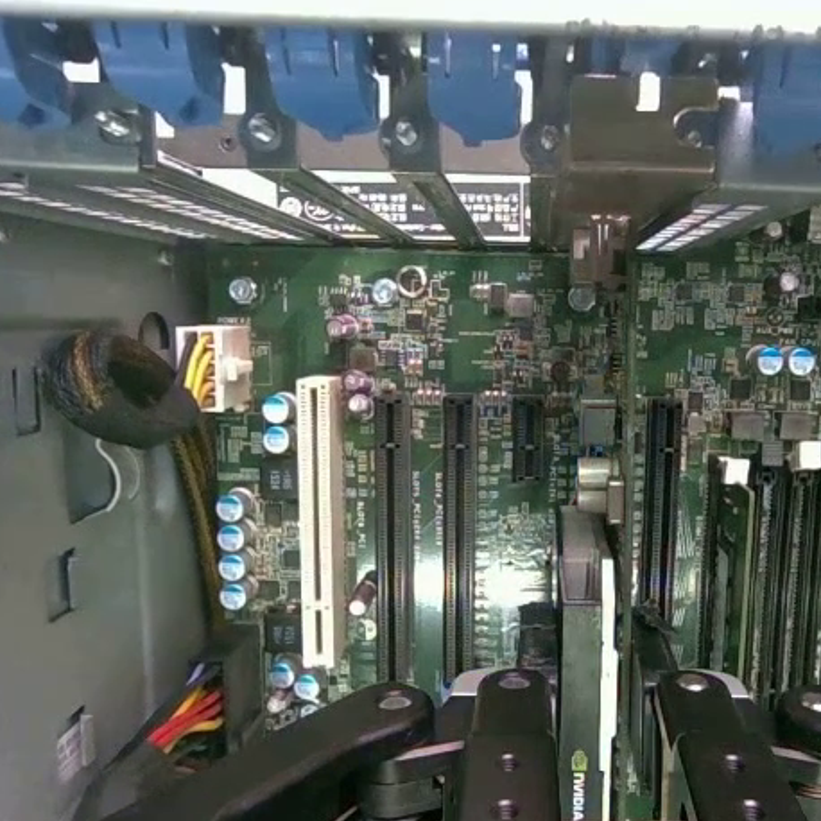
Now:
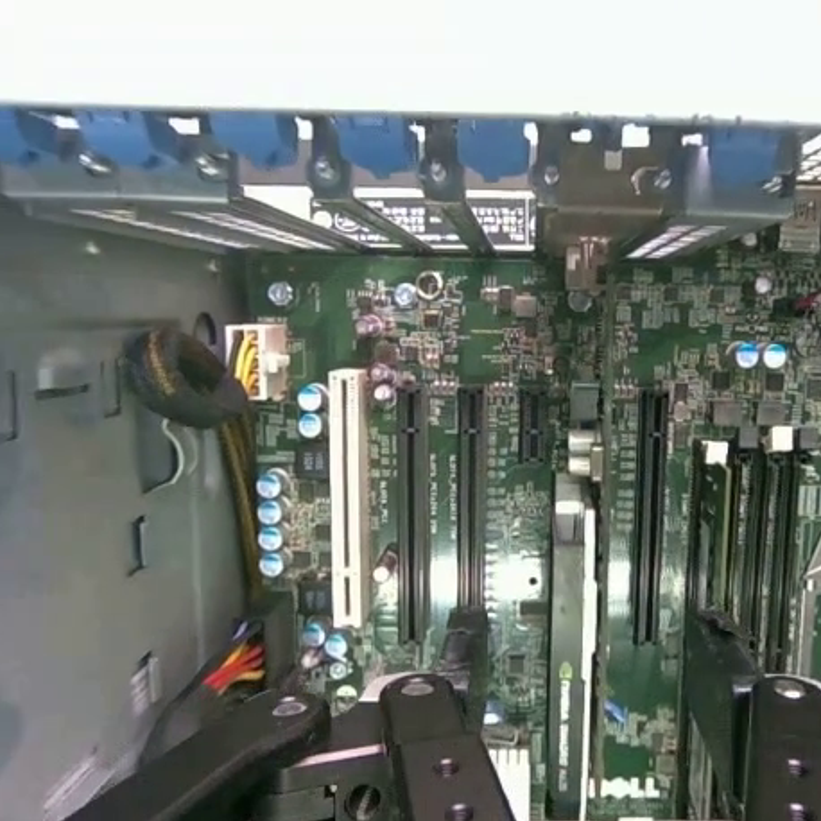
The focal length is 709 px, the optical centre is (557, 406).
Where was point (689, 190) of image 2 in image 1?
[723, 159]
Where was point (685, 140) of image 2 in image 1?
[720, 93]
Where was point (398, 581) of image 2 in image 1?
[377, 614]
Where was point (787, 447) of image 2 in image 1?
[816, 464]
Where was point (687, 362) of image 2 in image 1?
[702, 369]
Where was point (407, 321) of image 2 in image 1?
[387, 322]
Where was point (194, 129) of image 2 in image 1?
[92, 77]
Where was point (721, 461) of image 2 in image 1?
[742, 481]
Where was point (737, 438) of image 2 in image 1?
[760, 454]
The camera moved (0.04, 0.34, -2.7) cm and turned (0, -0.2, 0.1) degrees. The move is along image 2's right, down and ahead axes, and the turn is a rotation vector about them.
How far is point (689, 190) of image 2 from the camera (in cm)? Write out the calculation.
Same point in image 1: (723, 159)
Lens distortion: small
With the camera's turn undone = (723, 159) rotated by (0, 0.2, -0.1) degrees = (725, 159)
Disparity in x = 725 − 689 = 36 px
Pixels from centre = 725 − 557 = 168 px
Depth = (focal length × move right − pixels from centre × move ahead) ÷ disparity = (709 × 0.04 − 168 × (-2.7)) ÷ 36 = (28.36 − (-453.6)) ÷ 36 = 481.96 ÷ 36 = 13.4 cm
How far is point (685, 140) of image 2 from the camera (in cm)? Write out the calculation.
Same point in image 1: (720, 93)
Lens distortion: small
With the camera's turn undone = (720, 93) rotated by (0, 0.2, -0.1) degrees = (722, 92)
Disparity in y = 92 − 140 = -48 px
Pixels from centre = 92 − 406 = -314 px
Depth = (focal length × move down − pixels from centre × move ahead) ÷ disparity = (709 × 0.34 − (-314) × (-2.7)) ÷ (-48) = (241.06 − 847.8) ÷ (-48) = -606.74 ÷ (-48) = 12.6 cm
